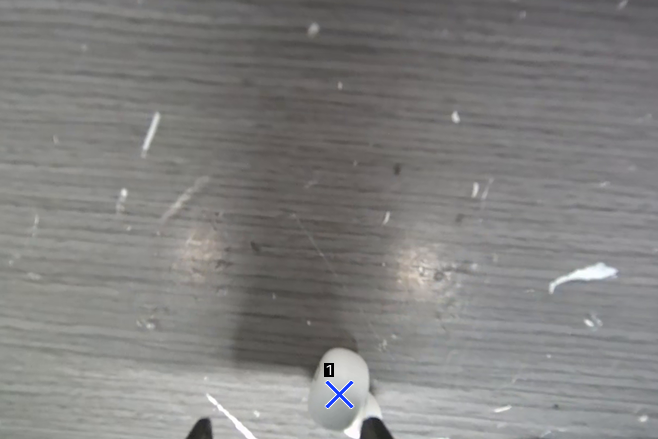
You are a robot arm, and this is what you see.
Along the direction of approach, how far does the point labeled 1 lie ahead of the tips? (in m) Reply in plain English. The point labeled 1 lies ahead of the gripper tips, along the gripper axis, by 0.008 m.
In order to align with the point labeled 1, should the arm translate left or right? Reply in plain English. To bring the tool in line with the point labeled 1, nudge it right.
